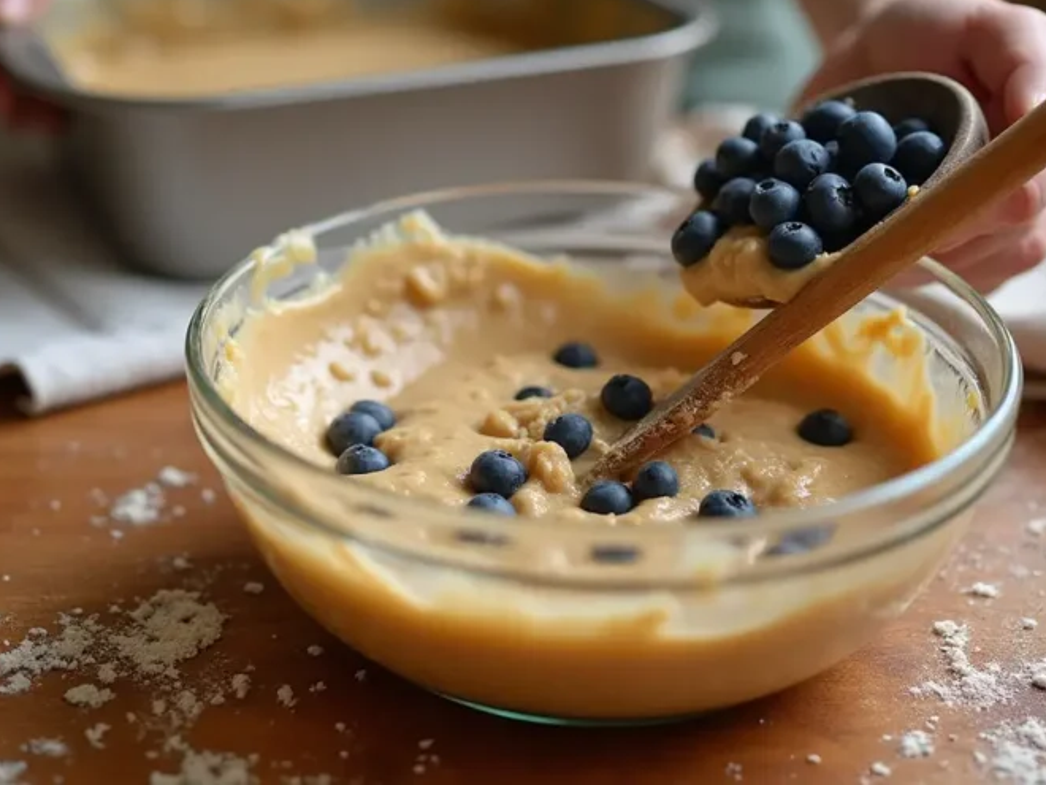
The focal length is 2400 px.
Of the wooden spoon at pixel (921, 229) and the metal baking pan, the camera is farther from the metal baking pan.
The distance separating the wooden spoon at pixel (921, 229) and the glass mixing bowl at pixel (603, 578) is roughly 0.151 metres.
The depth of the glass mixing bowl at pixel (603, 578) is 0.653 metres.
